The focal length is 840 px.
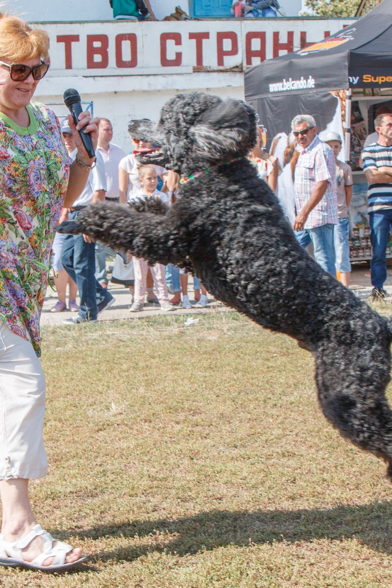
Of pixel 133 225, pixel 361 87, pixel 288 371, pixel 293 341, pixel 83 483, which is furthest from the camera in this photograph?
pixel 361 87

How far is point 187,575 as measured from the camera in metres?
3.26

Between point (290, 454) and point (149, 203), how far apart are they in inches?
77.7

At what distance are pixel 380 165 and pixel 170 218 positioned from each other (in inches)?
260

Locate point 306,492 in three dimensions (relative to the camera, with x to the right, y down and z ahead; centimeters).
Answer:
(53, 95, 410)

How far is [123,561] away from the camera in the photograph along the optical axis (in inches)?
134

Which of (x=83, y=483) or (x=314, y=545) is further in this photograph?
(x=83, y=483)

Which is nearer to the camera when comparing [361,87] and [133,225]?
[133,225]

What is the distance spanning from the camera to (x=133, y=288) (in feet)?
32.4

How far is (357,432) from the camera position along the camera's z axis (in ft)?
10.5

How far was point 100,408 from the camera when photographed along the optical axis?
5.59 metres

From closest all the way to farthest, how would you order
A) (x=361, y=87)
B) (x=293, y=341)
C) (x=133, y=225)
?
(x=133, y=225)
(x=293, y=341)
(x=361, y=87)

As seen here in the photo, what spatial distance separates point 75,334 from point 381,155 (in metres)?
3.91

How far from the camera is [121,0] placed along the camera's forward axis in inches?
552

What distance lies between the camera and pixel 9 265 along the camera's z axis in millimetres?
3211

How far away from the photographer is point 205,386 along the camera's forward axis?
6079mm

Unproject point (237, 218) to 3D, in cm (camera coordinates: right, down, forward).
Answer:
(15, -28, 312)

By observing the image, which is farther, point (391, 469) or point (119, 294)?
point (119, 294)

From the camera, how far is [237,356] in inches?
278

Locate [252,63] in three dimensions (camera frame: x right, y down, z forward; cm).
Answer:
(97, -396, 1431)

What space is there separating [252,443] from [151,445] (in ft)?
1.88

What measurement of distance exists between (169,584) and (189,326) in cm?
534

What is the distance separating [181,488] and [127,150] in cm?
1093
